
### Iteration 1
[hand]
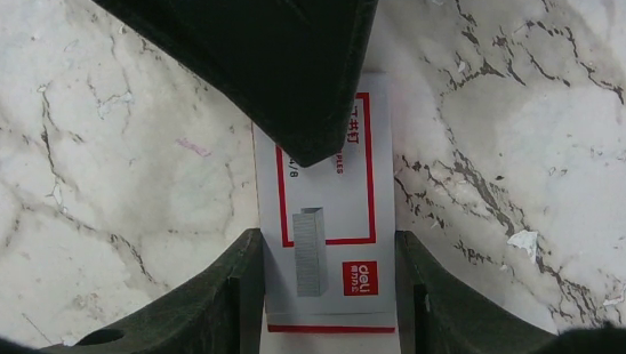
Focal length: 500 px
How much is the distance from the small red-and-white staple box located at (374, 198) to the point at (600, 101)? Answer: 7.3 cm

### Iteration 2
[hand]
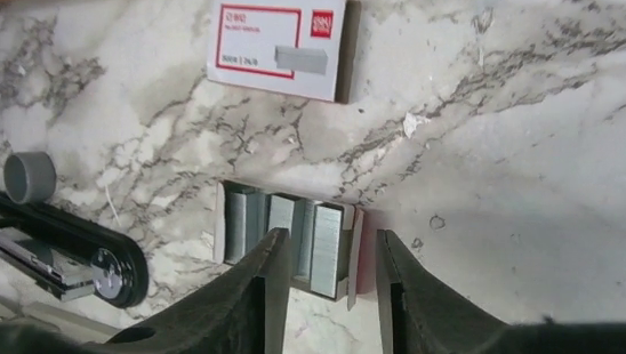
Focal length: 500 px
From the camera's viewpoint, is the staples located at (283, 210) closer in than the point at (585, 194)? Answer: no
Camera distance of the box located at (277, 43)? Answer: 20.1 cm

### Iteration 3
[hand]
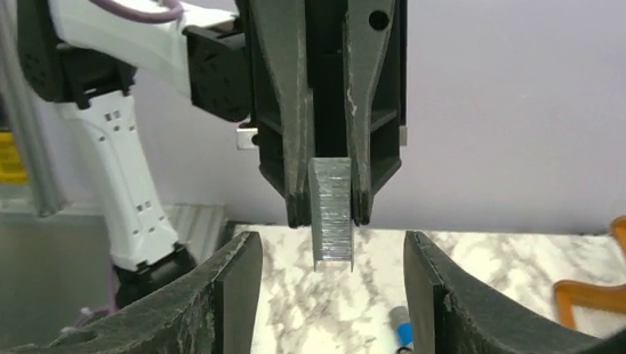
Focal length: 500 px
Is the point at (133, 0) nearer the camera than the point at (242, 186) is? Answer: yes
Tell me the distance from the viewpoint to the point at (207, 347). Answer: 9.5 cm
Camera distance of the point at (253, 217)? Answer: 93.7 cm
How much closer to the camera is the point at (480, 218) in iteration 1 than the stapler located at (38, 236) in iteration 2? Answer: 16.7 cm
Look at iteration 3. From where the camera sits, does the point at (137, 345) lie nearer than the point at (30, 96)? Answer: yes
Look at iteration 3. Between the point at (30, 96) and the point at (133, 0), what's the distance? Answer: 48.2 cm
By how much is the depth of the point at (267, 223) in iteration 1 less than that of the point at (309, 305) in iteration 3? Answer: 58.9 cm
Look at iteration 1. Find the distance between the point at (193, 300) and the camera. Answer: 9.2 cm
